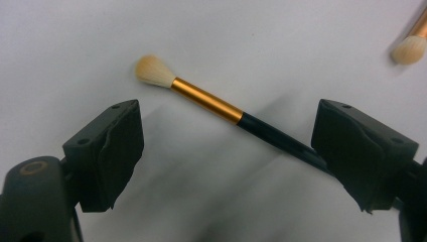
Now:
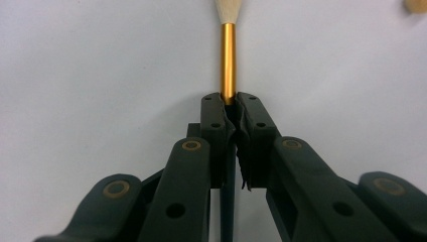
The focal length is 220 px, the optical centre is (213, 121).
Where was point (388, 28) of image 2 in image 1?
[378, 74]
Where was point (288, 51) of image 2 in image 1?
[291, 89]
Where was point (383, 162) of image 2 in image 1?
hidden
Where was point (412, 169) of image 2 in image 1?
hidden
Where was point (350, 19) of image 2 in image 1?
[346, 64]
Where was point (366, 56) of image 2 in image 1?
[360, 98]
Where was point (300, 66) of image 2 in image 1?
[302, 103]
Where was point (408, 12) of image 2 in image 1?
[395, 63]
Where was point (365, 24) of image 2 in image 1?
[358, 69]
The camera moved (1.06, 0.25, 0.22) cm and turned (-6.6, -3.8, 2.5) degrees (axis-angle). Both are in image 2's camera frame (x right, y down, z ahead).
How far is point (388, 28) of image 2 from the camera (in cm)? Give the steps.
Match in image 1: (378, 74)
Lens distortion: small
Without the rotation = (378, 74) rotated by (6.6, 3.8, -2.5) degrees = (406, 35)
Shift in x = 406 − 388 = 18 px
Pixels from centre = 406 − 213 = 193 px
Depth = (focal length × move right − pixels from centre × move ahead) / shift = (220 × 1.06 − 193 × 0.22) / 18 = (233.2 − 42.46) / 18 = 190.74 / 18 = 10.6 cm
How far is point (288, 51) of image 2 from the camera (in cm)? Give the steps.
Match in image 1: (291, 89)
Lens distortion: small
Without the rotation = (291, 89) rotated by (6.6, 3.8, -2.5) degrees = (308, 57)
Shift in x = 308 − 288 = 20 px
Pixels from centre = 308 − 213 = 95 px
Depth = (focal length × move right − pixels from centre × move ahead) / shift = (220 × 1.06 − 95 × 0.22) / 20 = (233.2 − 20.9) / 20 = 212.3 / 20 = 10.6 cm
